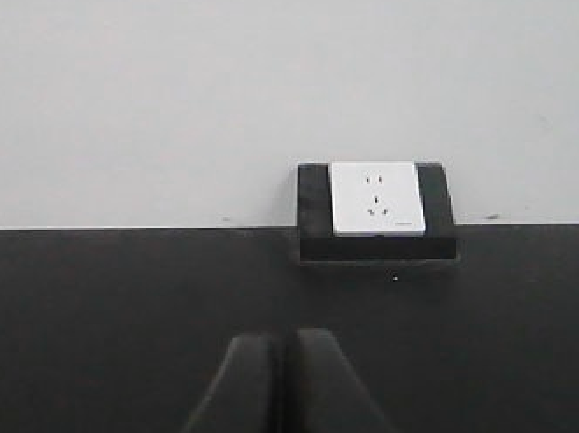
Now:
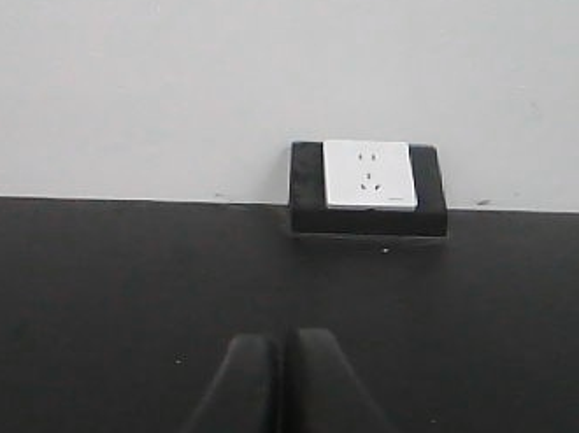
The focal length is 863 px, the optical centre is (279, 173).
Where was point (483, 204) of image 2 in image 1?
[493, 218]
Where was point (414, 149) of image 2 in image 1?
[422, 168]
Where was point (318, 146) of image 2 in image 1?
[324, 168]
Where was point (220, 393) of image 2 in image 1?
on the gripper
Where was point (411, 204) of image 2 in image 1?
[419, 228]
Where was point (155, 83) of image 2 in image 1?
[158, 111]
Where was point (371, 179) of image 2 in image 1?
[378, 203]
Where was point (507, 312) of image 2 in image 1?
[519, 348]
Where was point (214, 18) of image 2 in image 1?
[215, 45]
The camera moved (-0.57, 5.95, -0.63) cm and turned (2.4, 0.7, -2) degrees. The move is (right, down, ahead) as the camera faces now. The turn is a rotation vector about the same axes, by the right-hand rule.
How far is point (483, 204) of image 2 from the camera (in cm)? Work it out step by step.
In image 1: (493, 218)
Lens distortion: small
Corrected for the turn = (493, 218) rotated by (-2.4, -0.7, 2) degrees = (480, 261)
Shift in y = 261 - 204 = 57 px
Pixels from centre = 261 - 173 = 88 px
Depth = (focal length · move down - pixels from centre · move ahead) / shift = (863 · 5.95 - 88 · (-0.63)) / 57 = (5134.85 - (-55.44)) / 57 = 5190.29 / 57 = 91.1 cm
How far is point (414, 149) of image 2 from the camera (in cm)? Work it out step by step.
In image 1: (422, 168)
Lens distortion: small
Corrected for the turn = (422, 168) rotated by (-2.4, -0.7, 2) degrees = (411, 209)
Shift in y = 209 - 149 = 60 px
Pixels from centre = 209 - 173 = 36 px
Depth = (focal length · move down - pixels from centre · move ahead) / shift = (863 · 5.95 - 36 · (-0.63)) / 60 = (5134.85 - (-22.68)) / 60 = 5157.53 / 60 = 86.0 cm
